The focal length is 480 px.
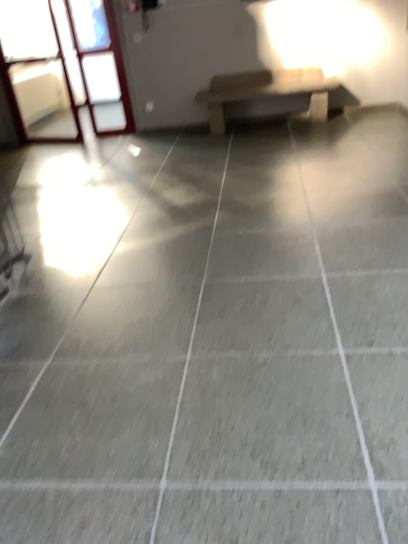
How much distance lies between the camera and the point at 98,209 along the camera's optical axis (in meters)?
4.14

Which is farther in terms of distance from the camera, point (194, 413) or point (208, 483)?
point (194, 413)

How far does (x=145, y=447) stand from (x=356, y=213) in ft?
7.67

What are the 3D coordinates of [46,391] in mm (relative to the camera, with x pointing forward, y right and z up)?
(2145, -706, -534)

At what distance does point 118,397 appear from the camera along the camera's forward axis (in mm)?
2051

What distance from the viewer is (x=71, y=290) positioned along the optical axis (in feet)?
9.64

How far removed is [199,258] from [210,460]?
1.59 meters

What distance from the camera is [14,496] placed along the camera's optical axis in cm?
167

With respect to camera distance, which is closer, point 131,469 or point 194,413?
point 131,469

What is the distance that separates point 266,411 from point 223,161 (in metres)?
3.52

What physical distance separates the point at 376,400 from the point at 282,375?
15.4 inches

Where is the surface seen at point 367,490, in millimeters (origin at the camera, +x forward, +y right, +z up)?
(1524, 523, -696)

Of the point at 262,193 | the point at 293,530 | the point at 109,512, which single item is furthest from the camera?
the point at 262,193

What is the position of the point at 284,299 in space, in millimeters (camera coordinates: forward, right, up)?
(2560, 432, -145)

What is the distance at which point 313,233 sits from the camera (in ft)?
10.5

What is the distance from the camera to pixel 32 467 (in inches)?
70.0

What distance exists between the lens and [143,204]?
4.12 meters

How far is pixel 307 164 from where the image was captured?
455 centimetres

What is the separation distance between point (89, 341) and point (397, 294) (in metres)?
1.60

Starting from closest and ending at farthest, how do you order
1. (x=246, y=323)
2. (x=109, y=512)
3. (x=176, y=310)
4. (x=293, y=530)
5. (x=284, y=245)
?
(x=293, y=530) → (x=109, y=512) → (x=246, y=323) → (x=176, y=310) → (x=284, y=245)

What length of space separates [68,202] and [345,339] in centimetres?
304

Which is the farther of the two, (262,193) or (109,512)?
(262,193)

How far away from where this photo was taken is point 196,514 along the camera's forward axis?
1.53m
